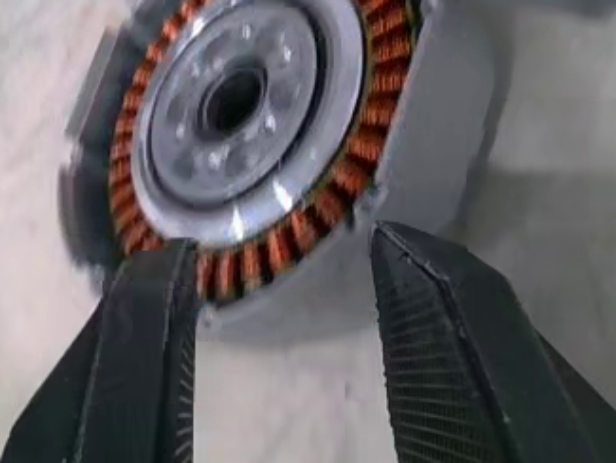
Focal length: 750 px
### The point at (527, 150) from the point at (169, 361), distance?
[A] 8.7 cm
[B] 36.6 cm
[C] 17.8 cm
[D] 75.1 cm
A

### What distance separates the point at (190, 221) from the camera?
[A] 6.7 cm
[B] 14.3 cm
B

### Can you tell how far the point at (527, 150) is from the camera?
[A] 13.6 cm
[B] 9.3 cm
A

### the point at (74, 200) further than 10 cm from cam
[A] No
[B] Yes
B

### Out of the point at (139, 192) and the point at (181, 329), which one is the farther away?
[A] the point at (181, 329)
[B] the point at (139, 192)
B

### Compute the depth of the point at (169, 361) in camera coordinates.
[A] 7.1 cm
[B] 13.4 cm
A

